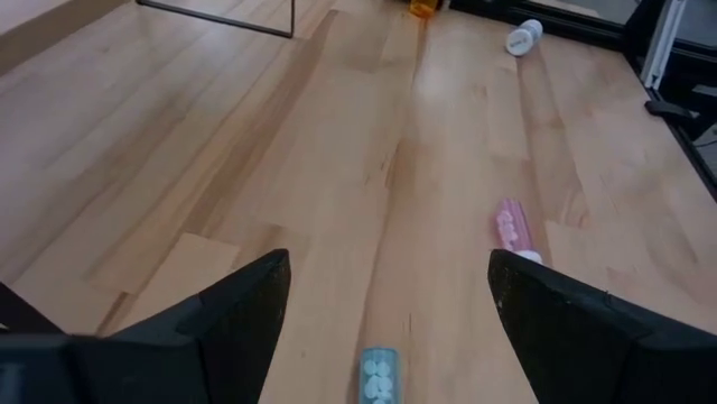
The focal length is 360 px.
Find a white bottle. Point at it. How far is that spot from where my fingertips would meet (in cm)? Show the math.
Where the fingertips would meet: pixel (394, 269), depth ≈ 11.0 cm
White bottle: pixel (523, 37), depth ≈ 52.3 cm
Forward = object depth - fingertip depth = 52.3 - 11.0 = 41.3 cm
Right of the fingertips ≈ 22.7 cm
Down from the fingertips ≈ -26.3 cm
Straight-line distance = sqrt(forward^2 + right^2 + down^2) = sqrt(41.3^2 + 22.7^2 + (-26.3)^2) = 54.0 cm
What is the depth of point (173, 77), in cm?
36.6
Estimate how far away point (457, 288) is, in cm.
26.3
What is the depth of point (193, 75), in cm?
37.4
